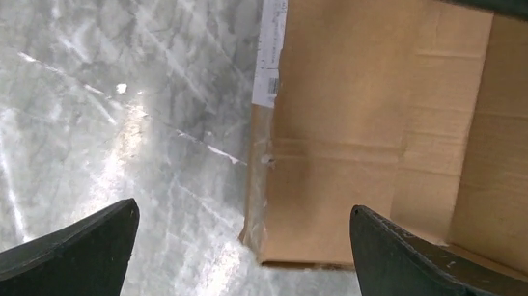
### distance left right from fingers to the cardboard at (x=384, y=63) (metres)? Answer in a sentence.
The horizontal offset in the image from the tool tip to the cardboard at (x=384, y=63) is 0.067 m right.

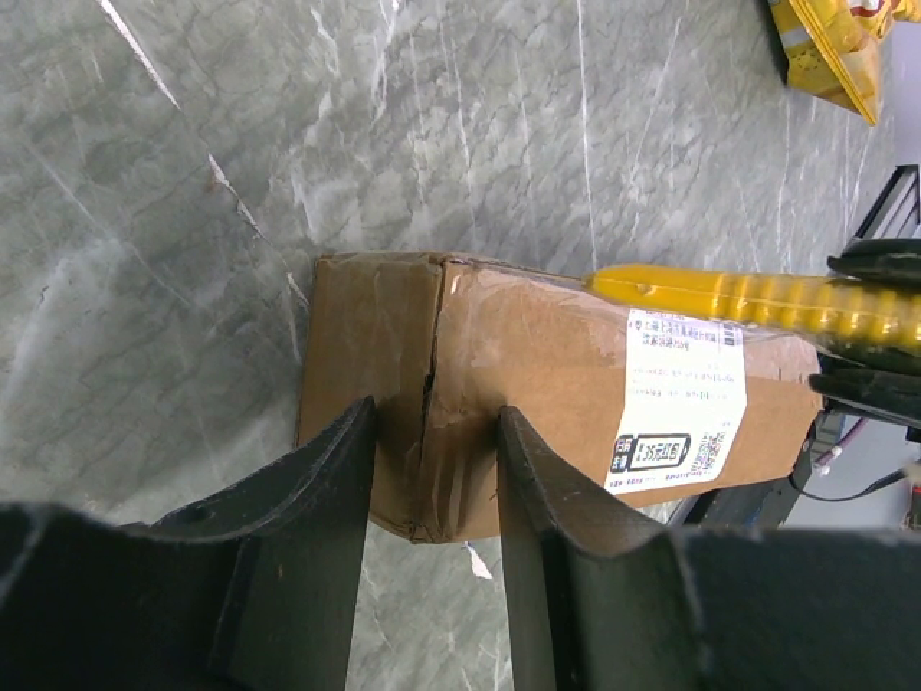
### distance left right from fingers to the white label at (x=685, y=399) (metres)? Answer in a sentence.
The horizontal offset in the image from the tool tip to the white label at (x=685, y=399) is 0.085 m right.

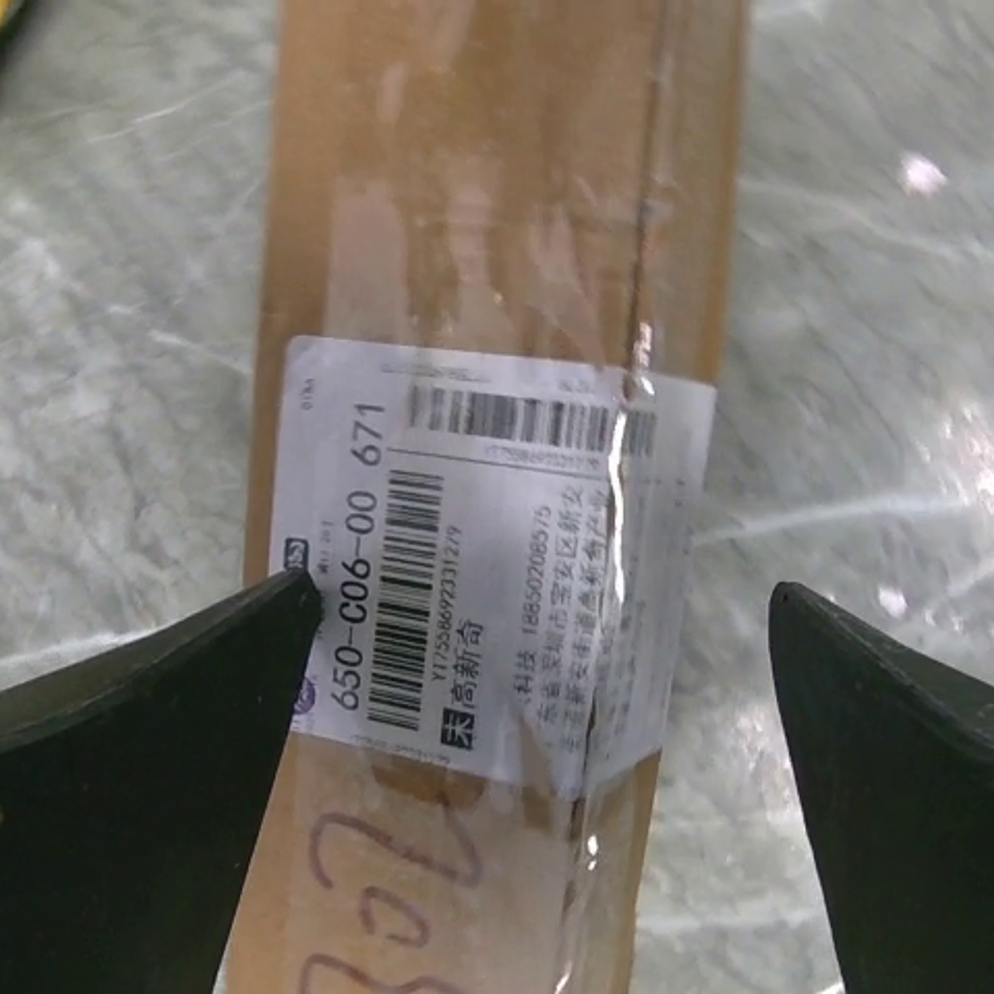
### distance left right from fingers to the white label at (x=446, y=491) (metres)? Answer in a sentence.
The horizontal offset in the image from the tool tip to the white label at (x=446, y=491) is 0.016 m left.

